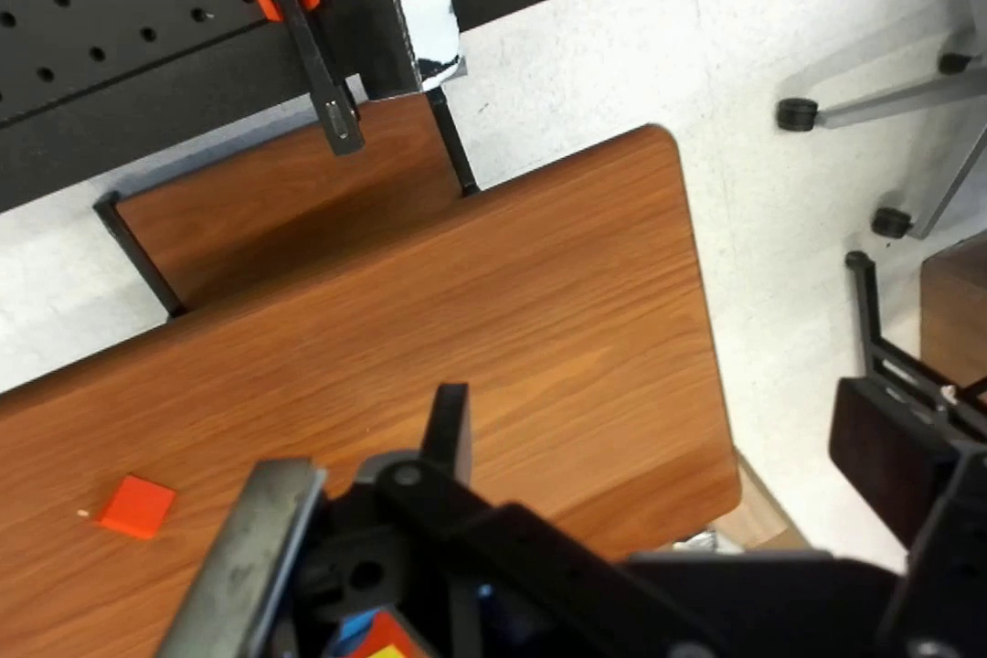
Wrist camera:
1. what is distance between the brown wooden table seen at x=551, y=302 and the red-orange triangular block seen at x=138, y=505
Close to 26.3 centimeters.
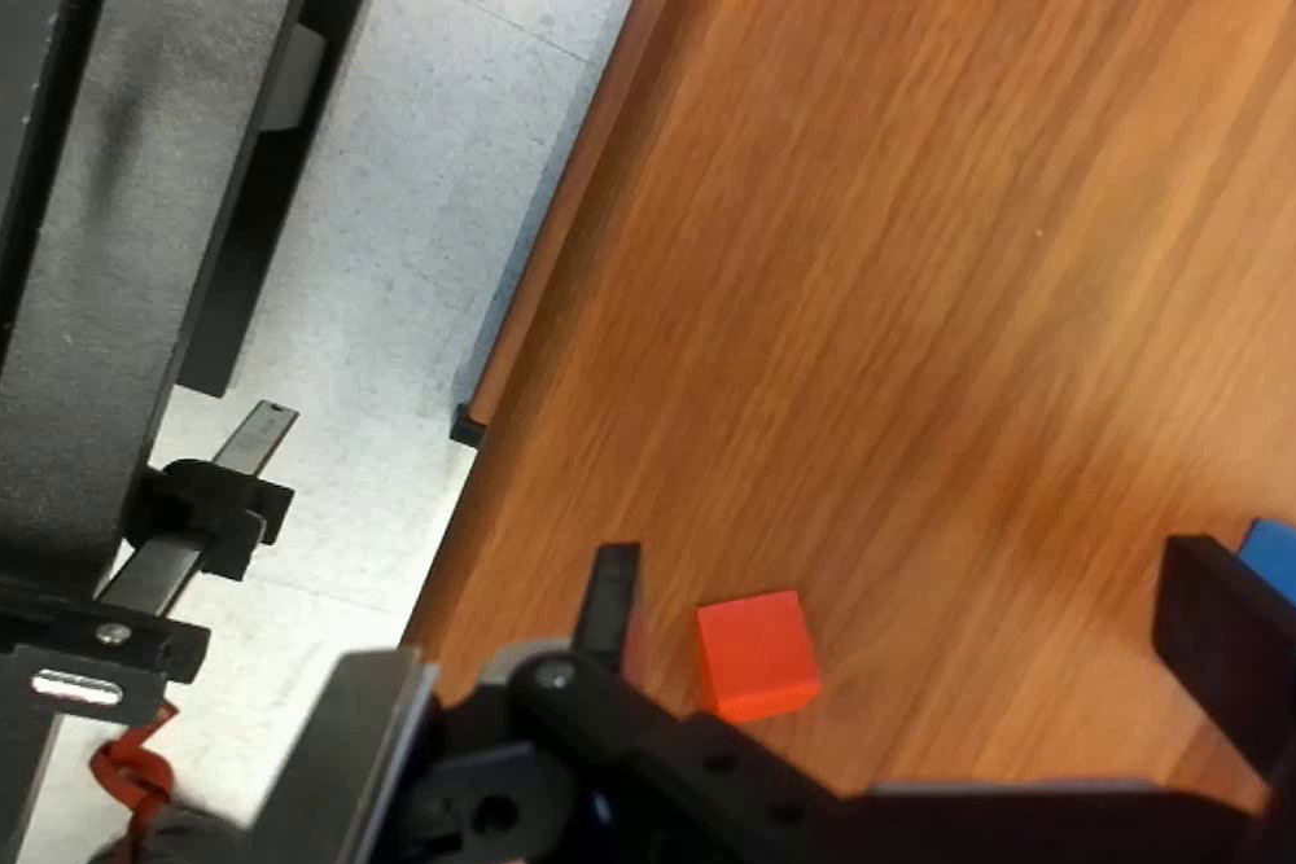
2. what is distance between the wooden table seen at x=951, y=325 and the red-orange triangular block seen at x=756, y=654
Close to 10.2 centimeters.
